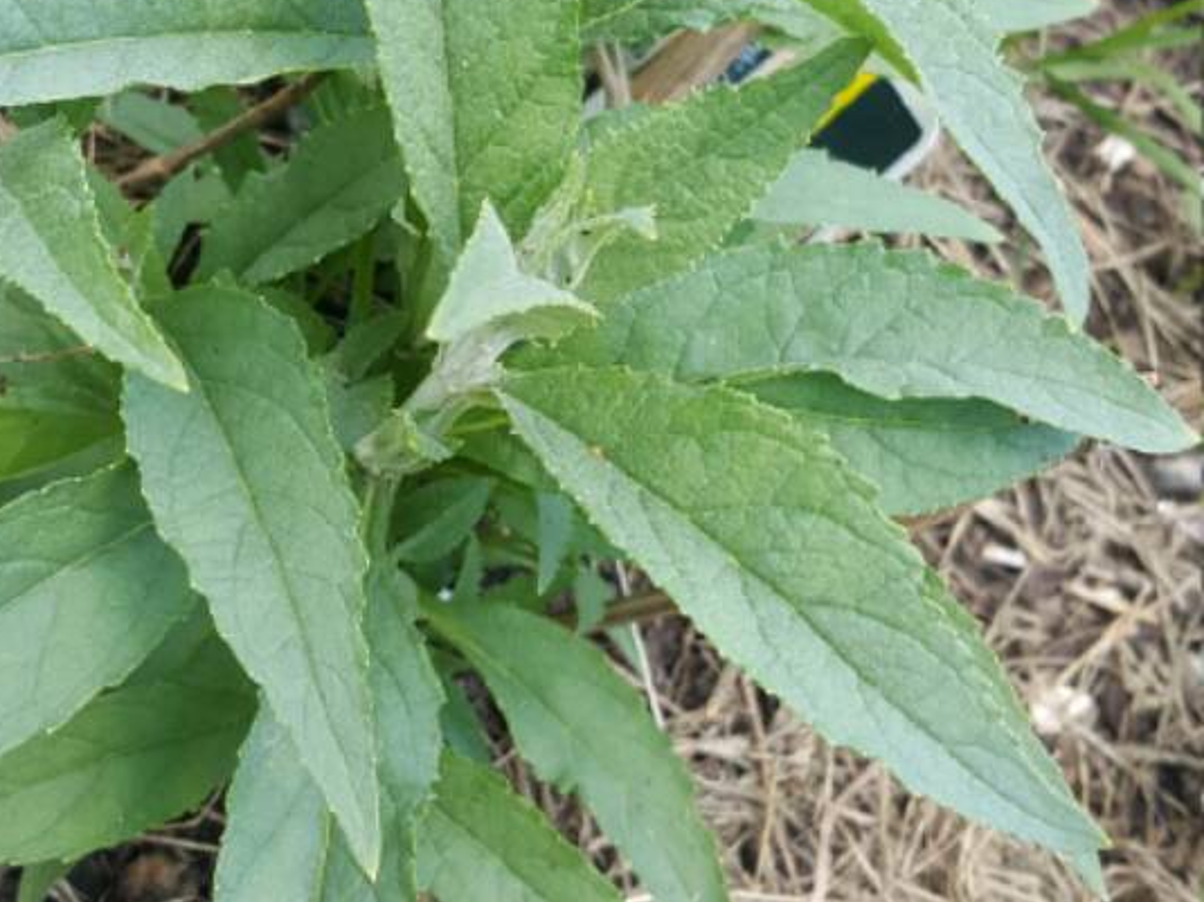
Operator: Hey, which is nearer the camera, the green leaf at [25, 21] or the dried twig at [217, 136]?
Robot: green leaf
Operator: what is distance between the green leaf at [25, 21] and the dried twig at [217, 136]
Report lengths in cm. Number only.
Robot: 11.6
